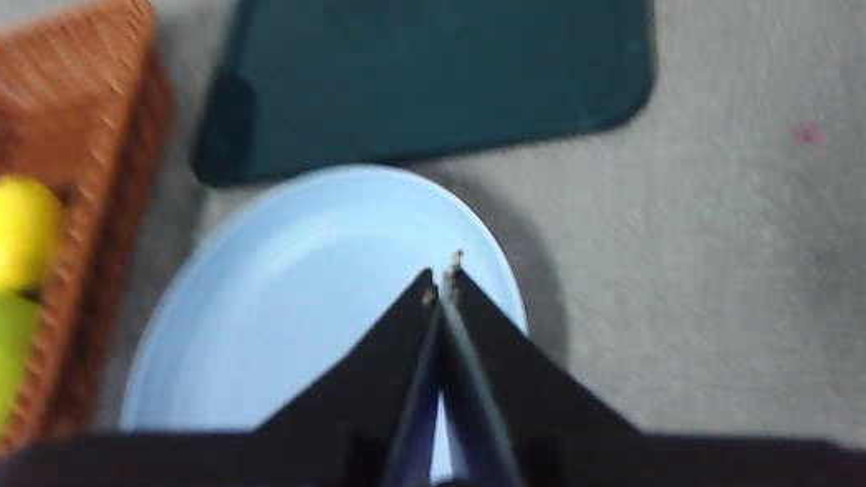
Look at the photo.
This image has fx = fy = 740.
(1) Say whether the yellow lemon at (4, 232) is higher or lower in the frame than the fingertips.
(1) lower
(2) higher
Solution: (2)
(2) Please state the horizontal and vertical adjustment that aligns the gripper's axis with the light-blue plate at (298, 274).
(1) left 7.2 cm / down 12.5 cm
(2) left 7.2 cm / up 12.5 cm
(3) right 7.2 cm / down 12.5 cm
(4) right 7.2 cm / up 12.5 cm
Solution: (1)
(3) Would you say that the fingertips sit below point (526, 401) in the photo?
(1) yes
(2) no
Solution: (2)
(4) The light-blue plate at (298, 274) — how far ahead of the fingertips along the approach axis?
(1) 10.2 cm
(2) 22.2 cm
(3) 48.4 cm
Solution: (2)
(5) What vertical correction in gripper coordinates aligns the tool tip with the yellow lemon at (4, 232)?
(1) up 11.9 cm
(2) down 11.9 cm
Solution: (2)
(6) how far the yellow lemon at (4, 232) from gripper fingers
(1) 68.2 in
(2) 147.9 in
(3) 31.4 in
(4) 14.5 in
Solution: (4)
